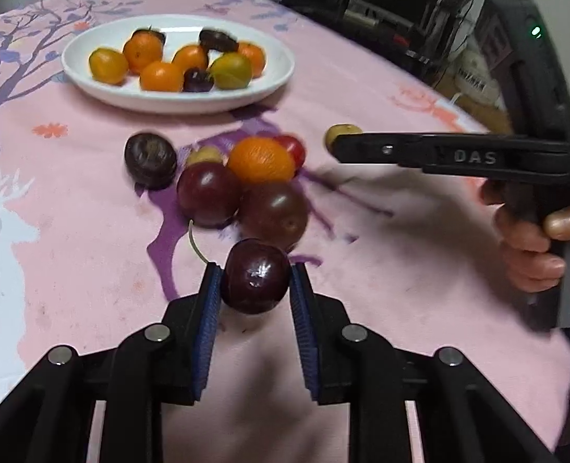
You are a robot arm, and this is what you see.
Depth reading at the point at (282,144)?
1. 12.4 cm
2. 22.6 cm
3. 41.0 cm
2
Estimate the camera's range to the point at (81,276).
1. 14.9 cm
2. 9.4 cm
1
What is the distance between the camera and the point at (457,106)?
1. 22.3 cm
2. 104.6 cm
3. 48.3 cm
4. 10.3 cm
2
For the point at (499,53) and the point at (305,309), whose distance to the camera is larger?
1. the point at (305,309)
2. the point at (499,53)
2
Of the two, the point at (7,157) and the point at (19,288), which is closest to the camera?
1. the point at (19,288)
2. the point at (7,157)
1
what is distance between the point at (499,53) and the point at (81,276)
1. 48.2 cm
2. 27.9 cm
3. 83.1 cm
2
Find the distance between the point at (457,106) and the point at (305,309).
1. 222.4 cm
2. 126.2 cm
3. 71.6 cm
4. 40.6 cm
2
